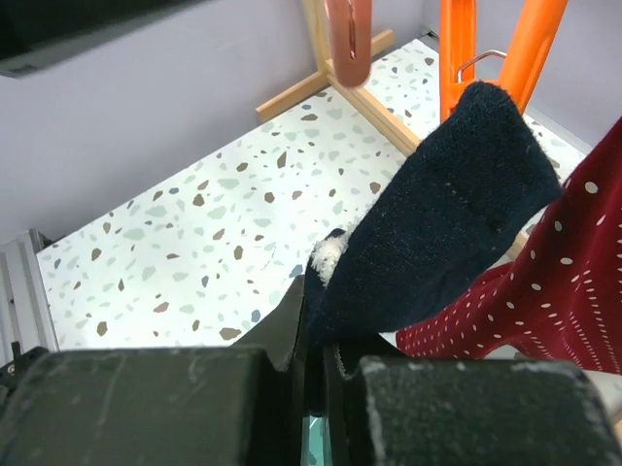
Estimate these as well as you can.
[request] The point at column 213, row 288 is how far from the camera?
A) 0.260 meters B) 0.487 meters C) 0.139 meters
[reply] B
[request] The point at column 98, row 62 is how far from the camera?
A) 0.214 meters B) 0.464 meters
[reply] B
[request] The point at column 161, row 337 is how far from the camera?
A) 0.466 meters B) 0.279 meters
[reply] A
